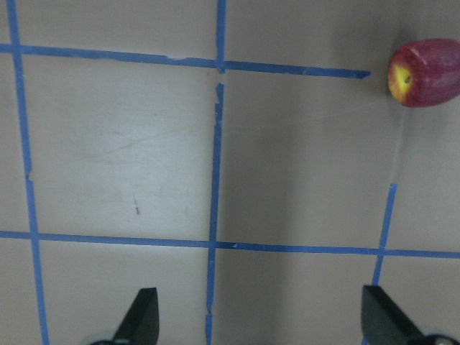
(1) Tell me how far the end effector's fingertips are from the apple. [cm]
Solution: 32.2 cm
